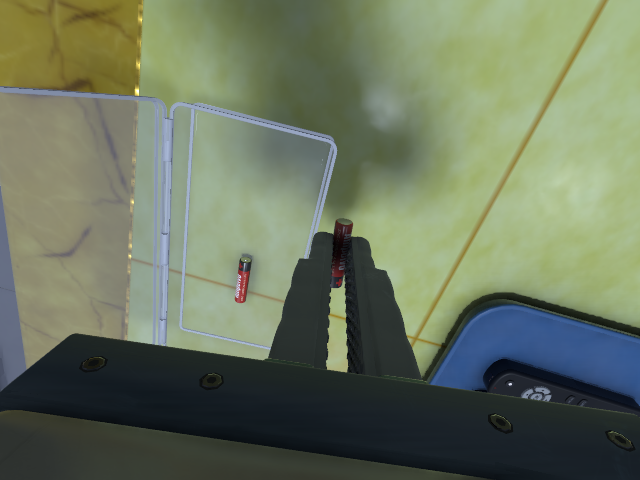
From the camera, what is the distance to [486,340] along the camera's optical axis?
1.047 ft

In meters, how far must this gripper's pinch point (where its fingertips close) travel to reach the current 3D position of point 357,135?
0.09

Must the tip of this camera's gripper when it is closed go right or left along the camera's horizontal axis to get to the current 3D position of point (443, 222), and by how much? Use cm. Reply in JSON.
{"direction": "right", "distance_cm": 8.7}

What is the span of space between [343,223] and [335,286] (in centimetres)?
4.2

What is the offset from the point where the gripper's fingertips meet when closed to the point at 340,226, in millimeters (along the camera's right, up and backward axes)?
(0, 15, 15)

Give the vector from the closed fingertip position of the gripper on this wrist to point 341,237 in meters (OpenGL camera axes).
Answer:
(0.001, 0.009, 0.013)

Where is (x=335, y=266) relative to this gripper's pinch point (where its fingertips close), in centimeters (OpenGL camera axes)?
(-0.2, -0.8, 0.4)

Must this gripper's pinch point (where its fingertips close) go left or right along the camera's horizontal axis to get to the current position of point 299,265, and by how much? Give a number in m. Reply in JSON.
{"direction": "left", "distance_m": 0.021}

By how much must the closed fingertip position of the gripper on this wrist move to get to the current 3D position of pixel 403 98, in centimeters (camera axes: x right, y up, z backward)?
(4.6, 10.5, -2.8)

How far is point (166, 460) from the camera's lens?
52 mm

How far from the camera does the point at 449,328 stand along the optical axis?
320mm

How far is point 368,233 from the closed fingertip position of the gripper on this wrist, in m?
0.08

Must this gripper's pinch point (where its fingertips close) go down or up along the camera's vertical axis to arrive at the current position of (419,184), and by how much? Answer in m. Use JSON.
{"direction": "up", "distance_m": 0.050}

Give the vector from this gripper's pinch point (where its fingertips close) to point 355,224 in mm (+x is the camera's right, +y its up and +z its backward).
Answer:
(17, 20, -72)

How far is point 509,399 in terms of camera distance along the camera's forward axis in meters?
0.07

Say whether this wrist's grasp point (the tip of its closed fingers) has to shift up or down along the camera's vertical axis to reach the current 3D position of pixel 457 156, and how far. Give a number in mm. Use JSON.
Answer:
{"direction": "up", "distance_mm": 69}

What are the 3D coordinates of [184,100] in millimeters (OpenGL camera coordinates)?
(-97, 100, -246)

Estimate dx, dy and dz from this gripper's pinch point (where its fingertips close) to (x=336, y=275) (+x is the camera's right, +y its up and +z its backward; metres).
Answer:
(-0.002, -0.014, 0.001)
